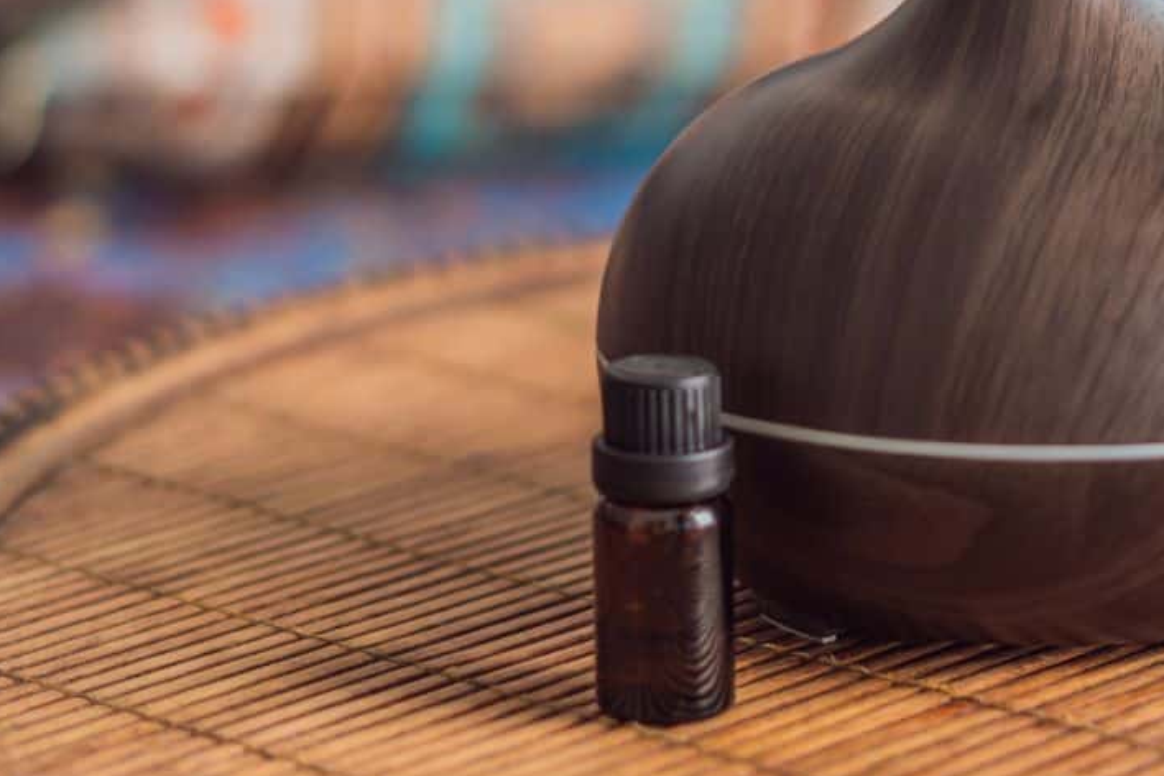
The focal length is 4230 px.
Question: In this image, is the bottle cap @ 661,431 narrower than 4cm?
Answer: yes

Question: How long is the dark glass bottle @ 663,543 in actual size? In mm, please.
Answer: 68

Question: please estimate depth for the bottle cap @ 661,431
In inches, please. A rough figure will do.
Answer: 31

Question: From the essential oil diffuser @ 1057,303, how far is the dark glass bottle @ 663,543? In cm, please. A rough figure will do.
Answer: 9

